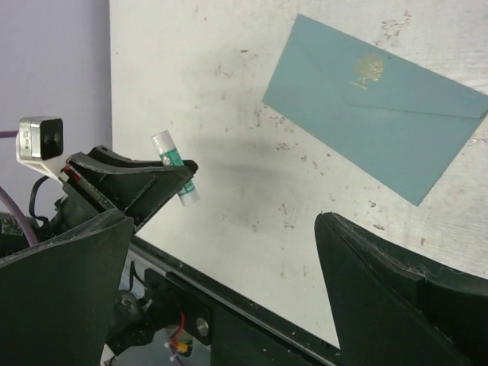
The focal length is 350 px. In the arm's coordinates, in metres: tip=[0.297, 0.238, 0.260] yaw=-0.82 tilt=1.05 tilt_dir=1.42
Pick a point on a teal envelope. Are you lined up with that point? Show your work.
Teal envelope: pixel (396, 117)
Going straight down, the gripper lands at: (422, 170)
Offset right in the picture ≈ -0.026 m
Offset up in the picture ≈ 0.047 m
Picture right, in the arm's axes = (cos(yaw), sin(yaw)) = (cos(-0.82), sin(-0.82)) = (0.682, -0.731)
Picture up, in the arm's axes = (-sin(yaw), cos(yaw)) = (0.731, 0.682)
Move = offset right × picture right + offset up × picture up = -0.026 × (0.682, -0.731) + 0.047 × (0.731, 0.682) = (0.017, 0.051) m
New position = tip + move = (0.297, 0.238) + (0.017, 0.051) = (0.314, 0.289) m
Distance to move = √(0.017² + 0.051²) = 0.054 m
Lined up (within 0.02 m)? 0.054 ≥ 0.02, so no
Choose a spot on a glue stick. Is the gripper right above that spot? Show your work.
Glue stick: pixel (164, 142)
Going straight down, the gripper lands at: (422, 170)
Offset right in the picture ≈ -0.195 m
Offset up in the picture ≈ 0.023 m
Picture right, in the arm's axes = (cos(yaw), sin(yaw)) = (cos(-0.82), sin(-0.82)) = (0.682, -0.731)
Picture up, in the arm's axes = (-sin(yaw), cos(yaw)) = (0.731, 0.682)
Move = offset right × picture right + offset up × picture up = -0.195 × (0.682, -0.731) + 0.023 × (0.731, 0.682) = (-0.116, 0.158) m
New position = tip + move = (0.297, 0.238) + (-0.116, 0.158) = (0.181, 0.396) m
Distance to move = √((-0.116)² + 0.158²) = 0.196 m
Lined up (within 0.02 m)? 0.196 ≥ 0.02, so no
